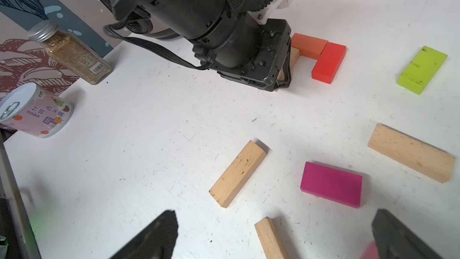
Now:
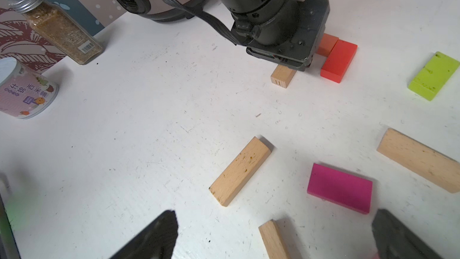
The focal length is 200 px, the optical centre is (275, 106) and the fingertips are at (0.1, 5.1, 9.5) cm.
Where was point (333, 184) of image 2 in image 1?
[325, 181]
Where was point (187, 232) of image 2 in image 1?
[190, 233]
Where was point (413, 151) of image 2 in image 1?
[402, 145]
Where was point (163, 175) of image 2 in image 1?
[168, 182]
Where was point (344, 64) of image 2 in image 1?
[334, 65]
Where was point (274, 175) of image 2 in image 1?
[270, 176]
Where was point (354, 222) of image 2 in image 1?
[346, 217]
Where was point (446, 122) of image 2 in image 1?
[435, 114]
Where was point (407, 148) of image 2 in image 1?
[395, 142]
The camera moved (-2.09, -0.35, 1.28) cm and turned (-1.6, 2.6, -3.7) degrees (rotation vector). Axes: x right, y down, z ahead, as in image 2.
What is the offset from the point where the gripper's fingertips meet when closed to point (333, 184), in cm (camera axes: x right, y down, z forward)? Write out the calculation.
Match in image 1: (325, 181)
Lens distortion: small
Without the rotation = (325, 181) rotated by (1.6, -2.6, 3.7) degrees = (310, 177)
Parallax in x = 310 - 333 = -23 px
Pixels from centre = 310 - 275 = 35 px
Depth = (focal length * move right - pixels from centre * move ahead) / parallax = (200 * (-2.09) - 35 * 1.28) / (-23) = (-418 - 44.8) / (-23) = -462.8 / (-23) = 20.1 cm
Right of the camera ~ 5.8 cm
Down from the camera ~ 7.4 cm
From the fingertips = (right, down, depth) - fingertips = (5.8, 7.4, 20.1) - (0.1, 5.1, 9.5) = (5.7, 2.3, 10.6) cm
Is that point where the fingertips would close? no
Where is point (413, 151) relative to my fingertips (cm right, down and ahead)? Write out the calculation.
Match in image 1: (402, 145)
Lens distortion: small
Without the rotation = (402, 145) rotated by (1.6, -2.6, 3.7) degrees = (386, 146)
Parallax in x = 386 - 413 = -27 px
Pixels from centre = 386 - 275 = 111 px
Depth = (focal length * move right - pixels from centre * move ahead) / parallax = (200 * (-2.09) - 111 * 1.28) / (-27) = (-418 - 142.08) / (-27) = -560.08 / (-27) = 20.7 cm
Right of the camera ~ 14.3 cm
Down from the camera ~ 4.4 cm
From the fingertips = (right, down, depth) - fingertips = (14.3, 4.4, 20.7) - (0.1, 5.1, 9.5) = (14.2, -0.7, 11.2) cm
Is that point where the fingertips would close? no
